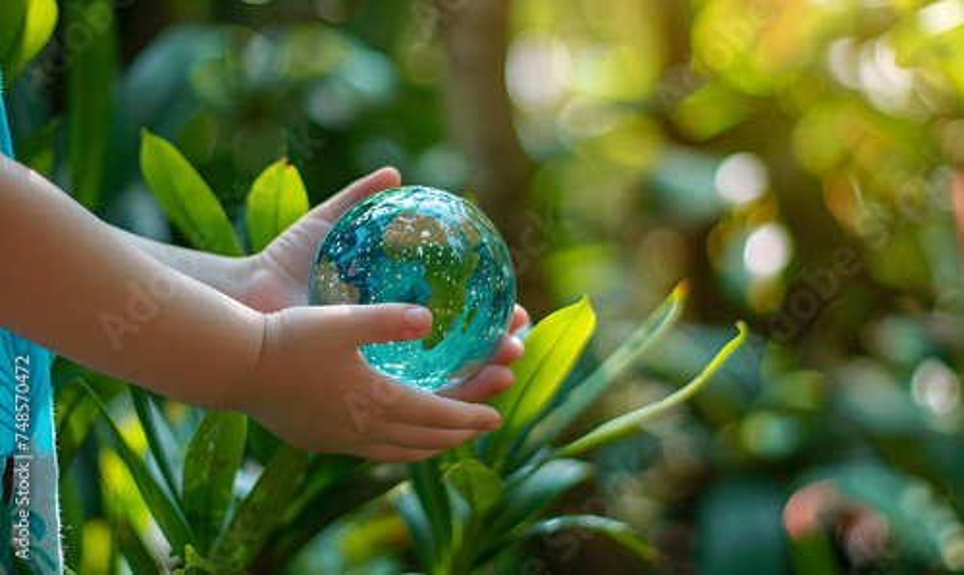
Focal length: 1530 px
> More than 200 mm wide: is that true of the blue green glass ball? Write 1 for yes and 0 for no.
0
